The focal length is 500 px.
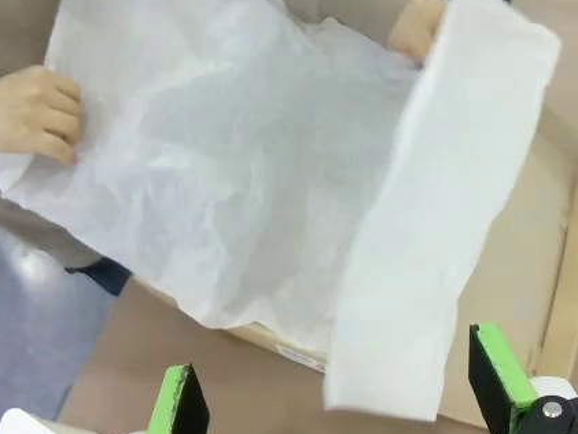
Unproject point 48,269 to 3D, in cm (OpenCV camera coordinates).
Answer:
(-89.3, 20.3, 170.5)

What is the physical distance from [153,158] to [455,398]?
0.36m

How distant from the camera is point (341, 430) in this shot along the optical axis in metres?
0.47

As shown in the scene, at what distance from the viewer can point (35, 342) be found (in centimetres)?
160.1

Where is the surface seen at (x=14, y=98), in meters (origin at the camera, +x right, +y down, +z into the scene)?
(-0.230, -0.097, 0.365)

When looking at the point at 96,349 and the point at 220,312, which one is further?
the point at 96,349

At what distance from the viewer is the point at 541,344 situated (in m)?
0.47

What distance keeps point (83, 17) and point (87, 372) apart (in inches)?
15.56

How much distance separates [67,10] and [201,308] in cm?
32.1

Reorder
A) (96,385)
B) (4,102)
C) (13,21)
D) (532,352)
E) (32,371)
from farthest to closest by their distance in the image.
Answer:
1. (32,371)
2. (96,385)
3. (532,352)
4. (13,21)
5. (4,102)

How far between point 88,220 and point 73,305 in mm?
1391

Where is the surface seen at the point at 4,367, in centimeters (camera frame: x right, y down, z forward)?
(-104.9, 56.5, 158.3)

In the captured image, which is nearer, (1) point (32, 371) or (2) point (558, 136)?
(2) point (558, 136)

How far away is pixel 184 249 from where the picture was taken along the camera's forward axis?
411 millimetres

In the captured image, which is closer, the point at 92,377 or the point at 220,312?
the point at 220,312

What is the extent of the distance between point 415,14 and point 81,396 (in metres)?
0.55

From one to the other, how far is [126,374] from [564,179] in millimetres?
564

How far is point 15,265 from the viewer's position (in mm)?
1737

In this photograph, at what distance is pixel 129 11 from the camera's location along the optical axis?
44.3 cm

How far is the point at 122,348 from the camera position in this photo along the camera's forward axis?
542mm

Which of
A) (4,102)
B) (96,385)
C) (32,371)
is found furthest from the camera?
(32,371)

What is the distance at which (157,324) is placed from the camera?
1.802ft

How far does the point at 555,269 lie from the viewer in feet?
1.65
